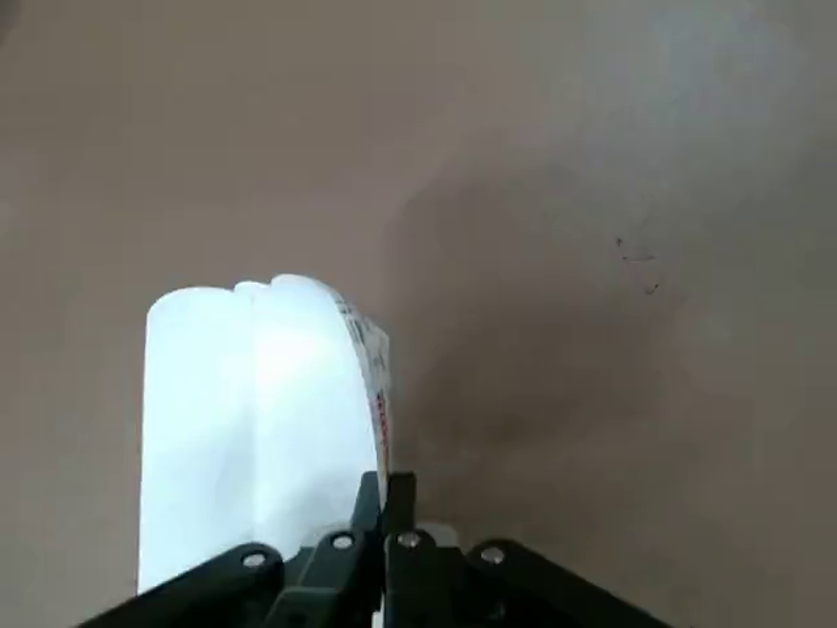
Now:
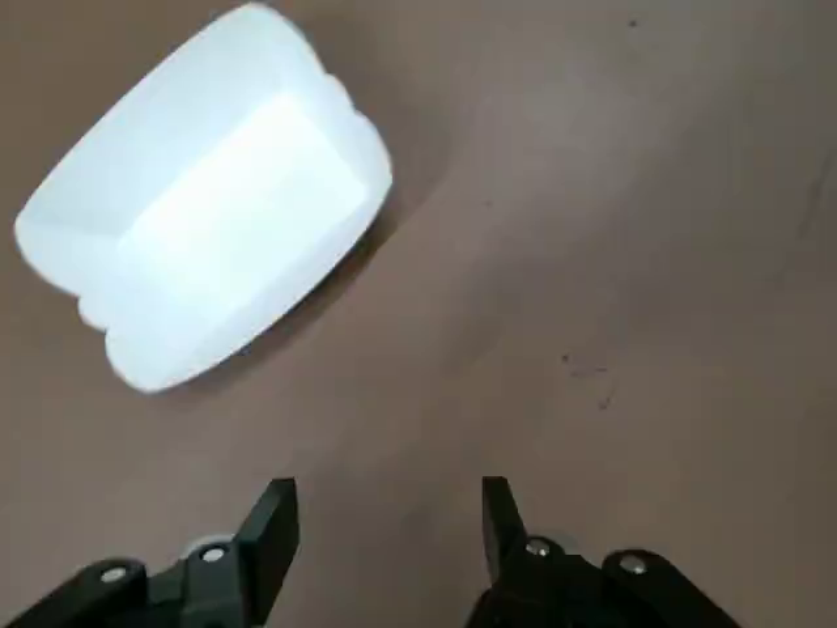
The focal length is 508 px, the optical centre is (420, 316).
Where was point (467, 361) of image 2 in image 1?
[521, 239]
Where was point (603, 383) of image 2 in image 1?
[651, 270]
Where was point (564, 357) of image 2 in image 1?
[615, 242]
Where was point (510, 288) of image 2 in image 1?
[569, 171]
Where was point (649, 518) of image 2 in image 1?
[680, 402]
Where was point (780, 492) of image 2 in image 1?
[820, 392]
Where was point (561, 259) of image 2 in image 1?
[623, 145]
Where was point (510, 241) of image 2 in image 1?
[574, 125]
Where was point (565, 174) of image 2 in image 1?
[638, 57]
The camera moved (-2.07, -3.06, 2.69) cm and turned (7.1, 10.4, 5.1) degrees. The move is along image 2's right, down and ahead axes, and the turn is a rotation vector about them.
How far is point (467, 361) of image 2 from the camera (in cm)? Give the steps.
In image 1: (521, 239)
Lens distortion: small
Corrected for the turn = (521, 239) rotated by (-7.1, -10.4, -5.1) degrees = (423, 299)
Disparity in y = 299 - 361 = -62 px
Pixels from centre = 299 - 316 = -17 px
Depth = (focal length · move down - pixels from centre · move ahead) / disparity = (508 · (-3.06) - (-17) · 2.69) / (-62) = (-1554.48 - (-45.73)) / (-62) = -1508.75 / (-62) = 24.3 cm
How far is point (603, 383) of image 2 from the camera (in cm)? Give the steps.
In image 1: (651, 270)
Lens distortion: small
Corrected for the turn = (651, 270) rotated by (-7.1, -10.4, -5.1) degrees = (544, 319)
Disparity in y = 319 - 383 = -64 px
Pixels from centre = 319 - 316 = 3 px
Depth = (focal length · move down - pixels from centre · move ahead) / disparity = (508 · (-3.06) - 3 · 2.69) / (-64) = (-1554.48 - 8.07) / (-64) = -1562.55 / (-64) = 24.4 cm
